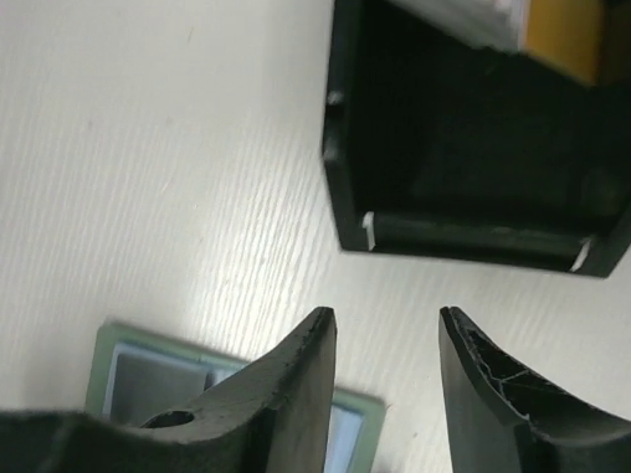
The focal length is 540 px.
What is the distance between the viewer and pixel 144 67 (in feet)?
0.947

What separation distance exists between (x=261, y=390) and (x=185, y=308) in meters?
0.216

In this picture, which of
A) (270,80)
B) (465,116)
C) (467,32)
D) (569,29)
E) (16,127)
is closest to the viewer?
(569,29)

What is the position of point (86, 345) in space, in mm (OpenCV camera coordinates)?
(-124, 60, 311)

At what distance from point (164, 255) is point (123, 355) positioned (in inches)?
2.32

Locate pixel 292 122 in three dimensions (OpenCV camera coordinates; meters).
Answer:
(-0.010, -0.057, 0.274)

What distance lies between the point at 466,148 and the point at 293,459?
200 millimetres

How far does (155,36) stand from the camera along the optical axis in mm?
286

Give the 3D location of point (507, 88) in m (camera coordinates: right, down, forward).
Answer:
(0.091, -0.070, 0.246)

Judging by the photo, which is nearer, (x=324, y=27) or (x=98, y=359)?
(x=324, y=27)

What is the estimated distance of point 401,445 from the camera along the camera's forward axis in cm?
27.5

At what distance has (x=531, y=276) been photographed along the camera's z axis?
0.829 feet

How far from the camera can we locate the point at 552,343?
0.829ft

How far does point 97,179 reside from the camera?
0.986 feet

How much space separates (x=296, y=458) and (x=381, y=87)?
0.671 ft

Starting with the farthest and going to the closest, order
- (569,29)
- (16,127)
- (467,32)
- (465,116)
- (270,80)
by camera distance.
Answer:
1. (16,127)
2. (270,80)
3. (465,116)
4. (467,32)
5. (569,29)

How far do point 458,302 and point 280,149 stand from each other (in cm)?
11.8

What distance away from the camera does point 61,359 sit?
316 millimetres

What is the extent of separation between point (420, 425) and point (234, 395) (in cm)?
21.0

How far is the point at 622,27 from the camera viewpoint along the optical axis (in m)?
0.204

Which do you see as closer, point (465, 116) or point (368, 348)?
point (465, 116)

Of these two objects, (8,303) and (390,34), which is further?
(8,303)

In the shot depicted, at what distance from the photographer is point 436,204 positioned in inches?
10.21
